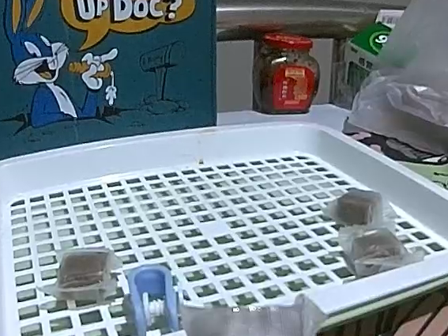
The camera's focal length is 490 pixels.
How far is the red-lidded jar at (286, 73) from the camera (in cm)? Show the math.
Actual span ≈ 8.7 cm
Opposite edges: (253, 73), (319, 73)
Span in pixels = 319 - 253 = 66 px
Distance = focal length · actual span / span in pixels = 490 · 8.7 / 66 = 64.6 cm
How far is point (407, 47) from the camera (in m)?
0.51
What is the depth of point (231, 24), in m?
0.60
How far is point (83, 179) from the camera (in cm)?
38.1
